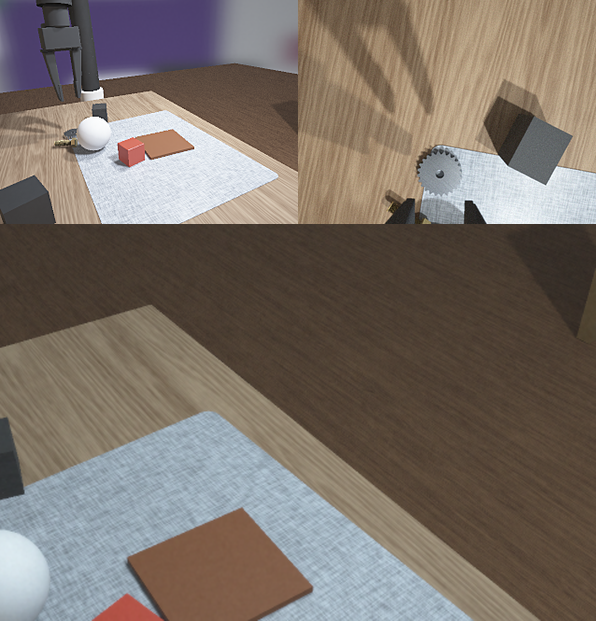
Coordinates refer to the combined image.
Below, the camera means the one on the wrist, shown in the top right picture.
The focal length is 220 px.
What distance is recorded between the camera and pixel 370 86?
235 millimetres

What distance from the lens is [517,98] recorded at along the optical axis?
230mm

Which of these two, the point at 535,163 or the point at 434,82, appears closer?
the point at 535,163

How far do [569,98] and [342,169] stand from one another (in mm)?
256

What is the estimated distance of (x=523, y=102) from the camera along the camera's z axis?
23.0 cm

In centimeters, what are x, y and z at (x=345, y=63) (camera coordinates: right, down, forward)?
(-10.8, -5.1, 23.5)

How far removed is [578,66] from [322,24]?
0.893ft

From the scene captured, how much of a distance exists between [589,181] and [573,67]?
0.402 ft

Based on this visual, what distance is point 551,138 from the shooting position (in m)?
0.185

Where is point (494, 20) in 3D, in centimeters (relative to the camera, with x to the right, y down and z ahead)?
(4.9, -9.5, 22.8)

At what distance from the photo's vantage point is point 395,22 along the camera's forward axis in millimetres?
231

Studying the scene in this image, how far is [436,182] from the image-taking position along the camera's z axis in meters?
0.229

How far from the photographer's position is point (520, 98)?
230mm

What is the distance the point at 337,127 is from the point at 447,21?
0.538 feet

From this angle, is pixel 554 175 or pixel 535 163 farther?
pixel 554 175

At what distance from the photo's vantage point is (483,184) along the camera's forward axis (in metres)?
0.235
